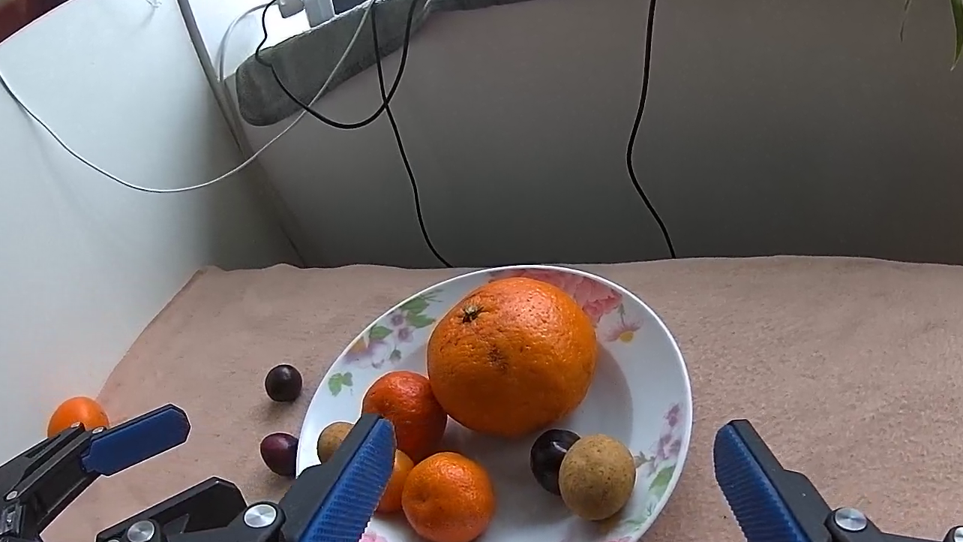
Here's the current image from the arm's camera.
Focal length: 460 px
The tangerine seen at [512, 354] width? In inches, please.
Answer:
2.8
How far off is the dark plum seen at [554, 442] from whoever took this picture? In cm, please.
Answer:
17.2
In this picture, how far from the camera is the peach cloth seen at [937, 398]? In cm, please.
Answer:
16.1
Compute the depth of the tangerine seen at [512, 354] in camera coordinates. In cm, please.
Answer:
17.0
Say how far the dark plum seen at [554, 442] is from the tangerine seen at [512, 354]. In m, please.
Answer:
0.038
